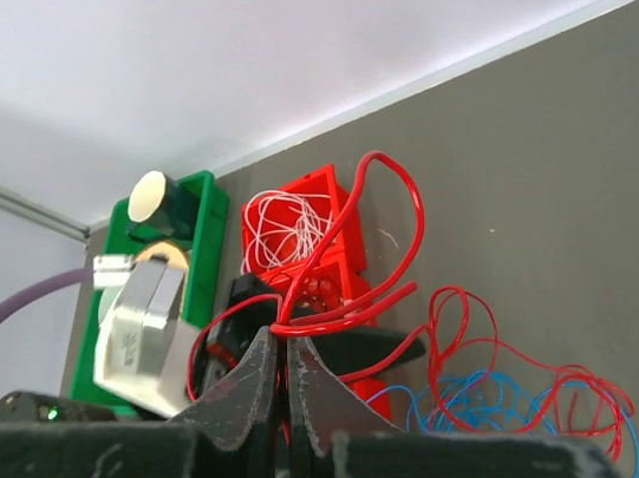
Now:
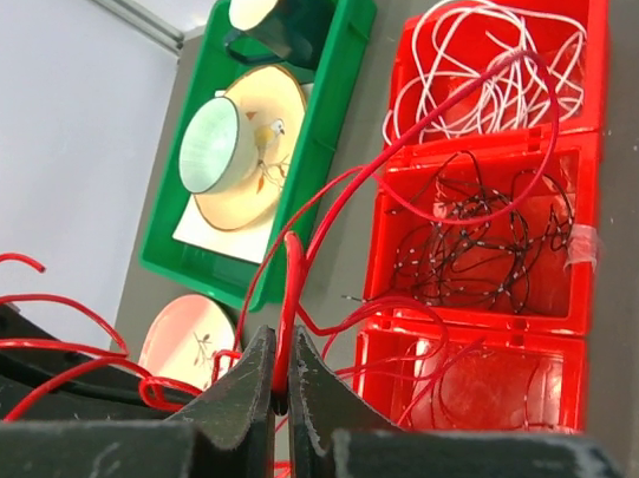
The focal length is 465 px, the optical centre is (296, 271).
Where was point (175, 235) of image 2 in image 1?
[94, 378]
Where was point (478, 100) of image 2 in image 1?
[297, 244]
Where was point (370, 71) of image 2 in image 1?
[230, 236]
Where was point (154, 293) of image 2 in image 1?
hidden
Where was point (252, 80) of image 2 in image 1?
[149, 253]
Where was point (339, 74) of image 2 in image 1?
[209, 241]
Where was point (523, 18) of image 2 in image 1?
[304, 198]
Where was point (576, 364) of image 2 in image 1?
hidden
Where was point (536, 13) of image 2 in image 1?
[311, 195]
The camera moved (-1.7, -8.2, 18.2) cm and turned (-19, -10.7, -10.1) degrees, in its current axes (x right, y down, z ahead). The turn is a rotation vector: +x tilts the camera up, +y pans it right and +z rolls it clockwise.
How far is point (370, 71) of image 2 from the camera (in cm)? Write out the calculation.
In image 1: (230, 236)
Lens distortion: small
With the camera's turn undone = (230, 236) rotated by (19, 10.7, 10.1) degrees = (338, 68)
Disparity in x = 338 − 370 = -32 px
Pixels from centre = 338 − 296 = 42 px
Depth = (focal length × move right − pixels from centre × move ahead) / disparity = (465 × (-1.7) − 42 × 18.2) / (-32) = (-790.5 − 764.4) / (-32) = -1554.9 / (-32) = 48.6 cm
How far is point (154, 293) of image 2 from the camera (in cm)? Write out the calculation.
In image 1: hidden, so can't triangulate
Depth by eye ≈ 69.0 cm
